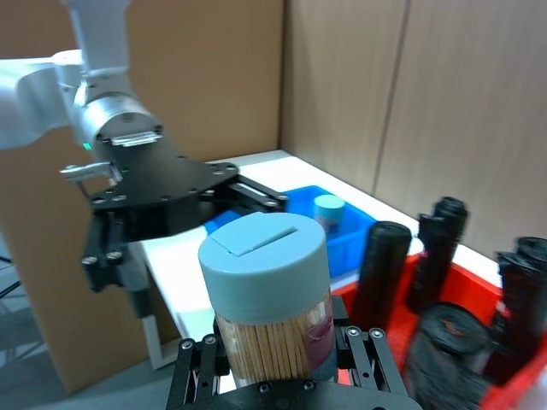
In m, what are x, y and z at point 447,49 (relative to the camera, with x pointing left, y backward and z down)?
(-0.291, -0.553, -0.258)

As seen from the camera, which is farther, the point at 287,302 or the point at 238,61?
the point at 238,61

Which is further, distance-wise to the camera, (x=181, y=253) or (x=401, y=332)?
(x=181, y=253)

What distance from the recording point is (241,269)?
10.4cm

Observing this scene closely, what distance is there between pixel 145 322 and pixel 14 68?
2.611 feet

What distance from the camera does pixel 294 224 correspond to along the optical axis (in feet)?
0.414

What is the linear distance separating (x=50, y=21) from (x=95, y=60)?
517mm

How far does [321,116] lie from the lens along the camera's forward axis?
33.19 inches

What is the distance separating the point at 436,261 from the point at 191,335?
311 millimetres

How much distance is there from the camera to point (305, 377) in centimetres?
11.6

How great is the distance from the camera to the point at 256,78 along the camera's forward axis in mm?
888

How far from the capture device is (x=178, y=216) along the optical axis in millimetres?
190

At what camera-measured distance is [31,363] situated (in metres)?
1.093

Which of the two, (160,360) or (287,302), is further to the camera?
(160,360)

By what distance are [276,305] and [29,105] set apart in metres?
0.332

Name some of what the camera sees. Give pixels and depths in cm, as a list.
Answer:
- black rolls (383, 267): 32.9 cm

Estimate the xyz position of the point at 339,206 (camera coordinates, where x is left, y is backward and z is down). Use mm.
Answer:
(-108, -537, 1)

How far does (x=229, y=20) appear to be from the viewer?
78.5 cm
